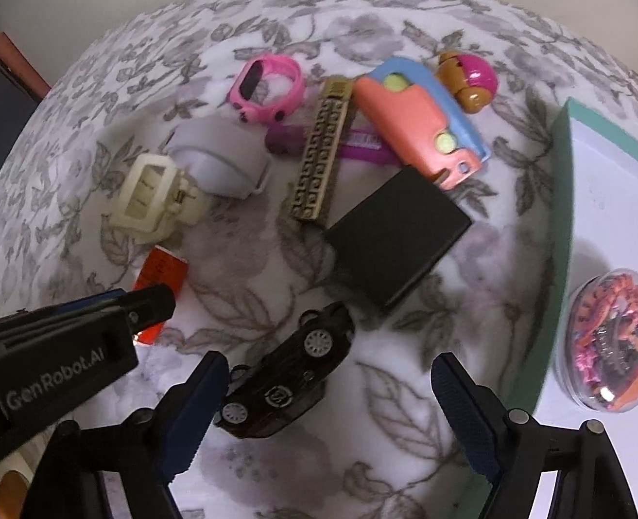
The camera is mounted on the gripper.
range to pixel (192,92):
211 mm
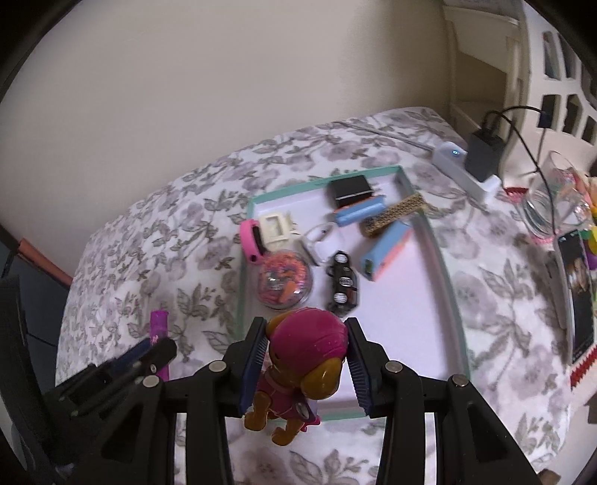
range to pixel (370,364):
79 mm
